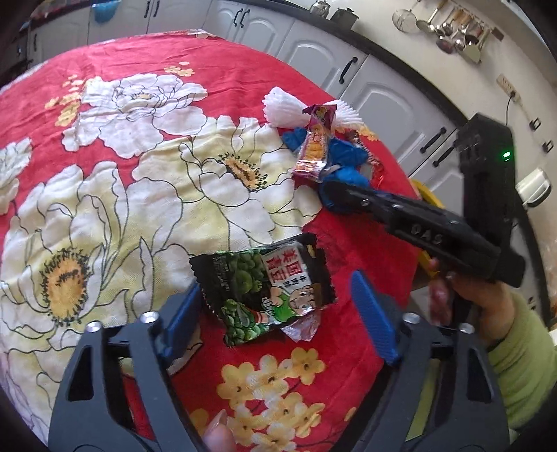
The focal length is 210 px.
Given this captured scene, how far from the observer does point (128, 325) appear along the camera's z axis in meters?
0.06

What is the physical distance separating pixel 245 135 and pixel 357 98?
2.233 feet

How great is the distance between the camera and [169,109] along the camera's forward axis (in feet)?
0.56

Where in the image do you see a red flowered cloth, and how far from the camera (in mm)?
(115,181), 113 mm

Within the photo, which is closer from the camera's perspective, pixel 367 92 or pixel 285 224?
pixel 285 224

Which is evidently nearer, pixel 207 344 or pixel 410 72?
pixel 207 344

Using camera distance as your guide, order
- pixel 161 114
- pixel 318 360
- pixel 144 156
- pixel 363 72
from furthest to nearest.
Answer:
1. pixel 363 72
2. pixel 161 114
3. pixel 144 156
4. pixel 318 360

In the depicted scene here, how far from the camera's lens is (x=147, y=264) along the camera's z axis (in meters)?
0.10

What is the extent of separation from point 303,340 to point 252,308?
0.04 m

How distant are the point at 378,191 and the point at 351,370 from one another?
0.425 feet

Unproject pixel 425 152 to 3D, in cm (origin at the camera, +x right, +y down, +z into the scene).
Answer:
(49.5, -23.2, 57.0)

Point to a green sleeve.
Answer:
[522, 355]

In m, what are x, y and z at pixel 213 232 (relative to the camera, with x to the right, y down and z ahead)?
(-0.040, 0.007, 0.128)

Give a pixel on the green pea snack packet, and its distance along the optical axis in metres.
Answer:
(268, 296), 0.107 metres

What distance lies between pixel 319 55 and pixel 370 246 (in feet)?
2.79

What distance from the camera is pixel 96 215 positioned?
96 millimetres

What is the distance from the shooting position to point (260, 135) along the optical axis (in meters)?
0.20

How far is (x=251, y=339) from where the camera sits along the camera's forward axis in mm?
96

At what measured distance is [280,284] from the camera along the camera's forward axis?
110mm

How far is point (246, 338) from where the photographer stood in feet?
0.31
